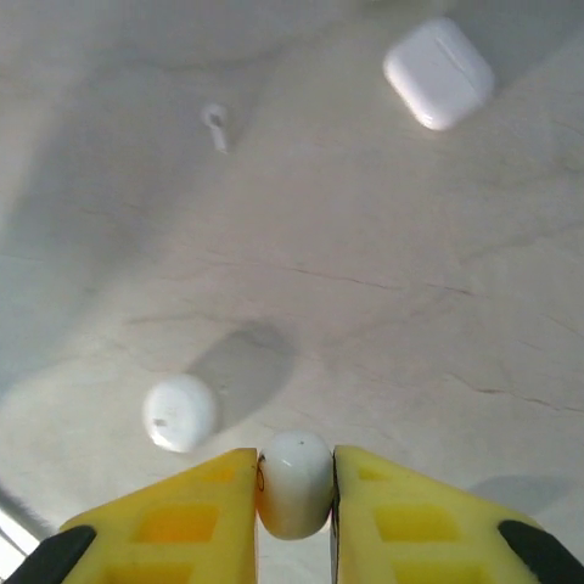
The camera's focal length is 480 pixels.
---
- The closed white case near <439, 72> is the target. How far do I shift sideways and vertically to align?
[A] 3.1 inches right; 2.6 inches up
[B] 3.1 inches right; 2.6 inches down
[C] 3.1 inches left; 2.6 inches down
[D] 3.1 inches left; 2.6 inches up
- [A] 3.1 inches right; 2.6 inches up
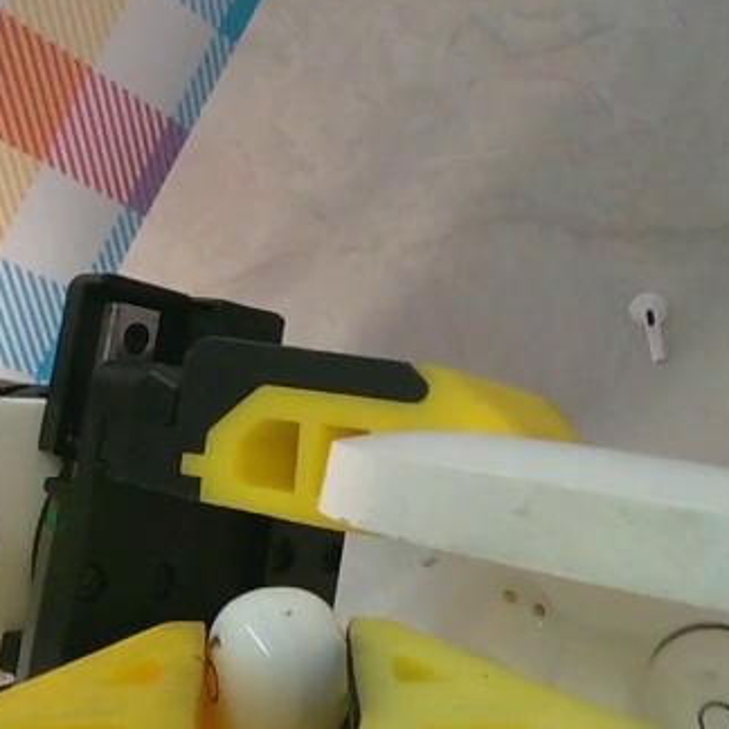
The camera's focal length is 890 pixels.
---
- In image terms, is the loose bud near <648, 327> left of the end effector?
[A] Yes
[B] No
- [B] No
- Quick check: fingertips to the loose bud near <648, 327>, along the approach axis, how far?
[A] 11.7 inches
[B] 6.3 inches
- [A] 11.7 inches
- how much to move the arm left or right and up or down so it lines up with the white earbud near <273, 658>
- 0.0 inches left; 0.3 inches up
